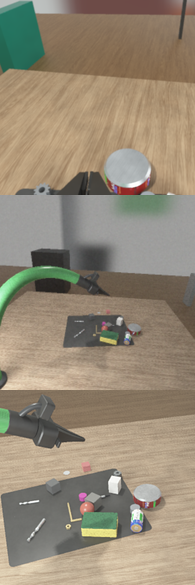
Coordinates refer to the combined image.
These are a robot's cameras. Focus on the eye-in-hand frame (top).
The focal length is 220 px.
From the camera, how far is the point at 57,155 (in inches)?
18.63

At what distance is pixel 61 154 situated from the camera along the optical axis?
476 millimetres

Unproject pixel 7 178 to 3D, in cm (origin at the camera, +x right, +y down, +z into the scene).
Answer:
(-17.5, 15.8, 43.8)

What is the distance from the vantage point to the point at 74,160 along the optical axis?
45.8 cm

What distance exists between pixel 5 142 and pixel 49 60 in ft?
8.08

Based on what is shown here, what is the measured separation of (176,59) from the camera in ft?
8.59

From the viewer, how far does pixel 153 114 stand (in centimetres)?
55.5

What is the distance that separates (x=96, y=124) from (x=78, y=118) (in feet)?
0.18

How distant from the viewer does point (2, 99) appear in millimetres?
675

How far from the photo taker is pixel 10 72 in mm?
820

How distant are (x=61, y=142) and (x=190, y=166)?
281mm

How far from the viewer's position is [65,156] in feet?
1.54

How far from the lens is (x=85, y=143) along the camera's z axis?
0.49m

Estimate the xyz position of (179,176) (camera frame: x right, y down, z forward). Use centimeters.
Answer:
(15.3, 14.9, 40.2)

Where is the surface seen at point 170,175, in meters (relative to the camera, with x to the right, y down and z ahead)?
(0.138, 0.147, 0.406)
